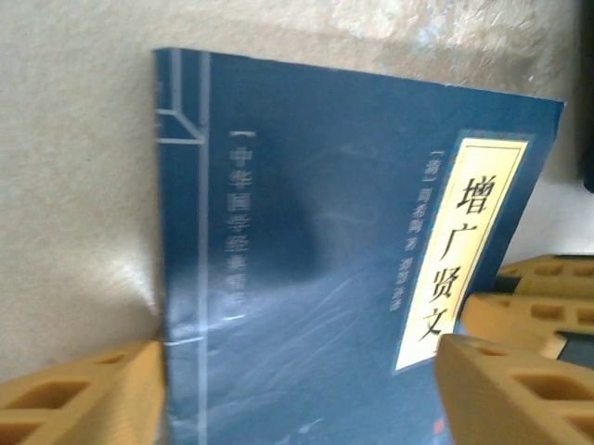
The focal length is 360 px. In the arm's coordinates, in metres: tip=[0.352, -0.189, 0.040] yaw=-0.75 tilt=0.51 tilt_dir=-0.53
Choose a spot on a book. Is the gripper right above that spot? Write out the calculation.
Book: pixel (316, 260)
Going straight down, the gripper lands at: (278, 329)
Gap right in the picture ≈ 0.011 m
Gap up in the picture ≈ 0.020 m
Picture right, in the arm's axes = (cos(yaw), sin(yaw)) = (cos(-0.75), sin(-0.75)) = (0.732, -0.682)
Picture up, in the arm's axes = (-sin(yaw), cos(yaw)) = (0.682, 0.732)
Move = gap right · picture right + gap up · picture up = 0.011 · (0.732, -0.682) + 0.020 · (0.682, 0.732) = (0.022, 0.007) m
Goal = tip + move = (0.352, -0.189) + (0.022, 0.007) = (0.374, -0.182) m
Distance to move = √(0.022² + 0.007²) = 0.023 m
Lined up (within 0.02 m)? 0.023 ≥ 0.02, so no
